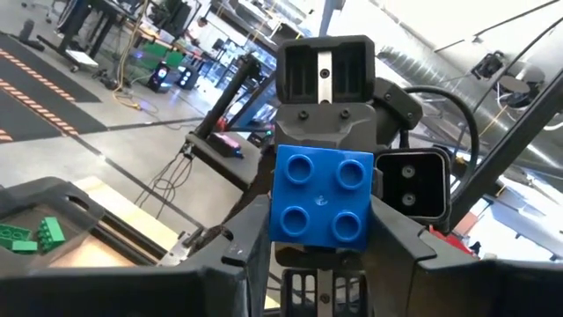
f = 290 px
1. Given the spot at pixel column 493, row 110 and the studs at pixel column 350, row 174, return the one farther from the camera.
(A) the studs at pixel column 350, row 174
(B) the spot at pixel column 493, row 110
B
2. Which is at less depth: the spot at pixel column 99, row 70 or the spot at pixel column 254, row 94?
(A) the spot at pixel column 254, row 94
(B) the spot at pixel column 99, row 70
A
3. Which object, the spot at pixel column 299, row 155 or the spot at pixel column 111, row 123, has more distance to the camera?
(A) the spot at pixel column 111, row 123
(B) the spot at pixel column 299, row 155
A
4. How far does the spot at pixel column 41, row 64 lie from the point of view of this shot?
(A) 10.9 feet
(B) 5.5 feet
A
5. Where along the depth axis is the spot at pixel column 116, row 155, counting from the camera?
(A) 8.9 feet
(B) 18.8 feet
A
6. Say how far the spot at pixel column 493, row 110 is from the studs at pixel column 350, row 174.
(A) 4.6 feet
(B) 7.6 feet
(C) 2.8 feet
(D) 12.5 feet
D
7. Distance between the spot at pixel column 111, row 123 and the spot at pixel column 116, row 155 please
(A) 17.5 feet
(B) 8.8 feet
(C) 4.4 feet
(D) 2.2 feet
D
